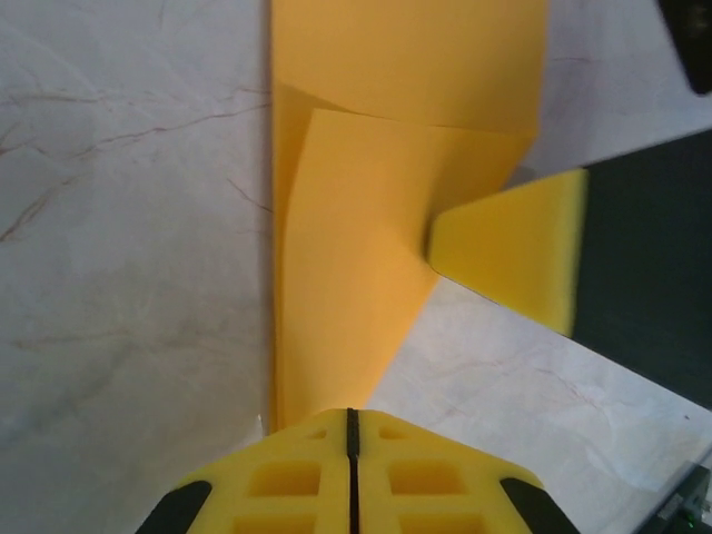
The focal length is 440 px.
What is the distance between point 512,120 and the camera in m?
0.13

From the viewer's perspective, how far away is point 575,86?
6.03 inches

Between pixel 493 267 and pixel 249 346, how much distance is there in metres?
0.06

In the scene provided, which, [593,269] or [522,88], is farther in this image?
[522,88]

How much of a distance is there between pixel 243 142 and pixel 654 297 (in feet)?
0.28

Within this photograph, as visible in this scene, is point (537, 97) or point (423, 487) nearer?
point (423, 487)

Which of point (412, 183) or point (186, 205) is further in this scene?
point (412, 183)

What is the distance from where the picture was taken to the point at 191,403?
0.282 ft

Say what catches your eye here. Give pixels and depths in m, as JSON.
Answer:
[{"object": "sheet", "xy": [367, 256], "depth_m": 0.107}]

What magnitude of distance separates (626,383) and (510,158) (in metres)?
0.18

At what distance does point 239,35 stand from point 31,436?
77 mm

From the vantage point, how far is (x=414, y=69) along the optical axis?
0.11m

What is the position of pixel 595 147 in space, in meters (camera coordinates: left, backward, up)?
(-0.097, -0.170, 0.048)

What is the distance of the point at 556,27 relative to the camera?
0.458 feet

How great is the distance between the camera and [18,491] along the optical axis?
0.07m

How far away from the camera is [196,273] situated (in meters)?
0.08

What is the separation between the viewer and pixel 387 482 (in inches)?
2.46

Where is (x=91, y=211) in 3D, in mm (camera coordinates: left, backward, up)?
(41, -70, 9)
